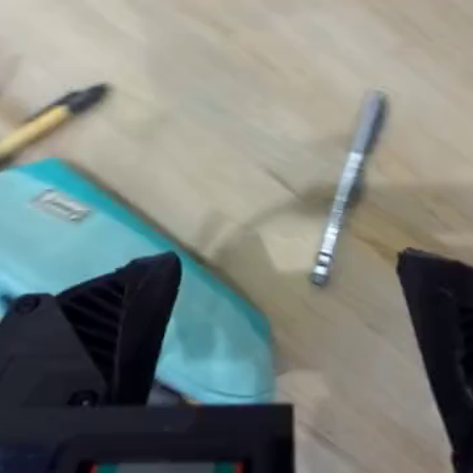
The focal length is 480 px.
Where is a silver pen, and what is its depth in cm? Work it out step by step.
Position in the image: (348, 187)
Edges: (318, 283), (379, 90)
Size in pixels = sqrt((379 - 318)^2 + (283 - 90)^2) = 202 px
True size: about 14.3 cm
Distance = focal length * true size / size in pixels = 480 * 14.3 / 202 = 34.0 cm
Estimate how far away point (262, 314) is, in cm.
35.4
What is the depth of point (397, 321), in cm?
35.1
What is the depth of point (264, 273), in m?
0.35
